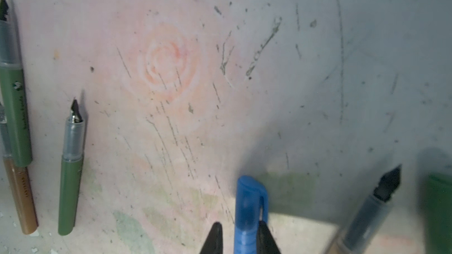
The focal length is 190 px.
How far ahead along the tool axis is the tan pen @ <17, 173> from the TCP? [centimetres] No need to be exact. Return JSON. -> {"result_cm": 7}
Euclidean distance, fingertips → the blue cap? [centimetres] No need to be exact. Return JSON. -> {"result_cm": 2}
Which way is the tan pen @ <17, 173> from the fingertips, left or right, and how far? [centimetres] No need to be exact. Return JSON. Positive means right. -> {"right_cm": -19}
